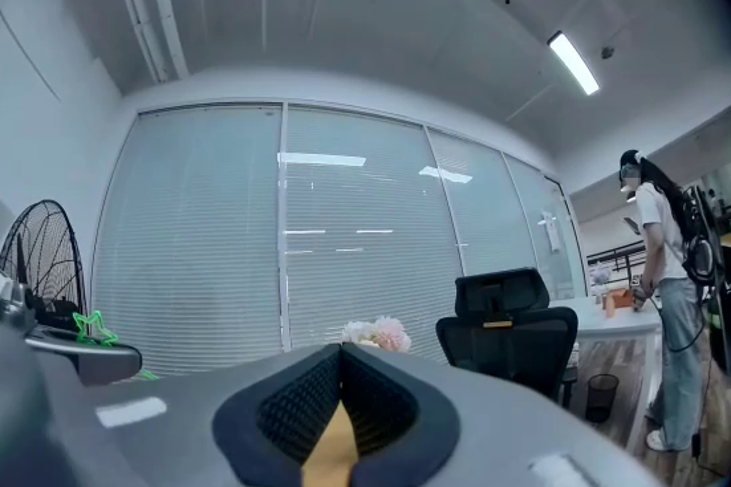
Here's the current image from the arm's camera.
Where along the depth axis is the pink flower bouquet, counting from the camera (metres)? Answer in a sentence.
The photo places the pink flower bouquet at a depth of 0.329 m.
